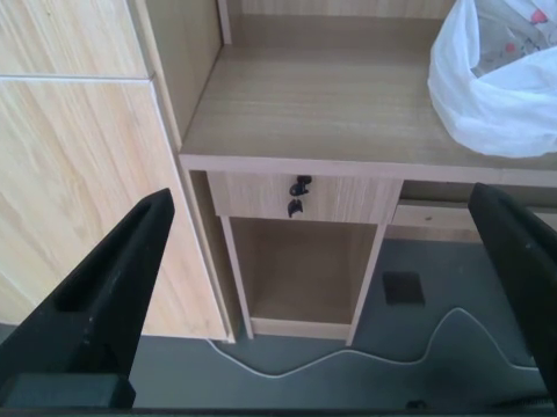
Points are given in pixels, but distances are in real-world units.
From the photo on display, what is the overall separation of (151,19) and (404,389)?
91.2 cm

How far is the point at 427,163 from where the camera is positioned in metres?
0.479

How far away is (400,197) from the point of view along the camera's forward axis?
0.558 m

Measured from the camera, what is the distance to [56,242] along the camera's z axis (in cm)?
64.8

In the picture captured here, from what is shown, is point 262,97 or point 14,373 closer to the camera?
point 14,373

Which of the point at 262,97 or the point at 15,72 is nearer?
the point at 15,72

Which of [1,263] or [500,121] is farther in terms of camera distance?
[1,263]

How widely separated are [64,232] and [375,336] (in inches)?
29.69

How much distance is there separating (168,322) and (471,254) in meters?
0.869

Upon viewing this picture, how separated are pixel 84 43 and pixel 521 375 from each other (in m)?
1.110

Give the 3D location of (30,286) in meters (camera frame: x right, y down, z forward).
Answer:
(-0.502, 0.160, 0.769)

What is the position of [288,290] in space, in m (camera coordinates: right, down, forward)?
(0.024, 0.204, 0.933)

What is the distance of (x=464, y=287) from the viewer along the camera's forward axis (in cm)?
104.9

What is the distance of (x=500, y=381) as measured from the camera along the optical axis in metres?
0.902

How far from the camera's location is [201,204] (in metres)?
0.586

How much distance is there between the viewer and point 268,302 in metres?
0.914

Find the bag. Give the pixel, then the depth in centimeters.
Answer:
(522, 75), 41.1 centimeters

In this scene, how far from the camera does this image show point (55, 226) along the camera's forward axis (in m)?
0.616
